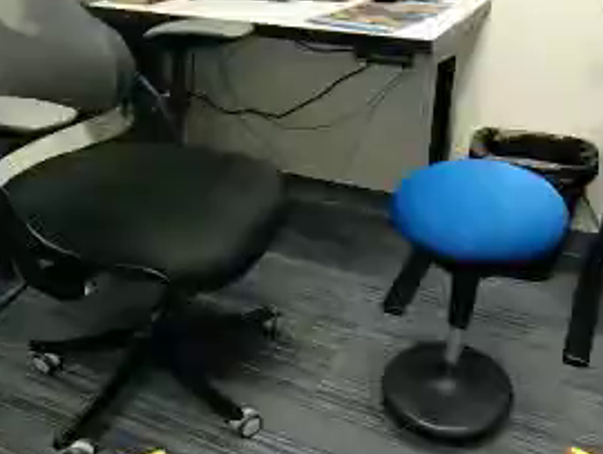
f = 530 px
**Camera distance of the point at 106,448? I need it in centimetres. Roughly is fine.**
Approximately 121 centimetres.

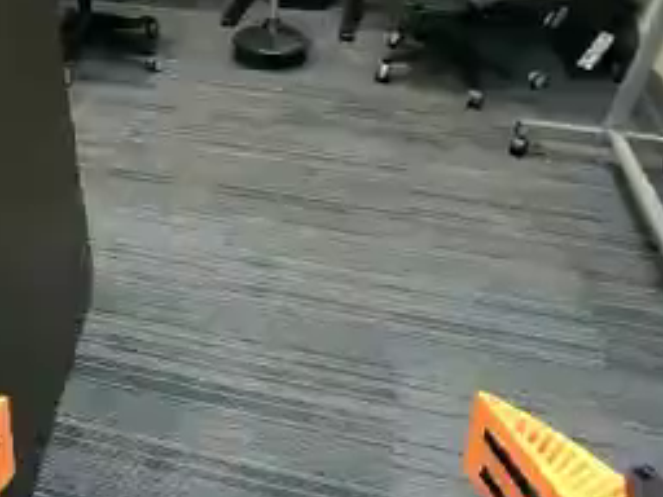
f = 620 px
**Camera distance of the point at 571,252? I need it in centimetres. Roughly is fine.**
Approximately 178 centimetres.

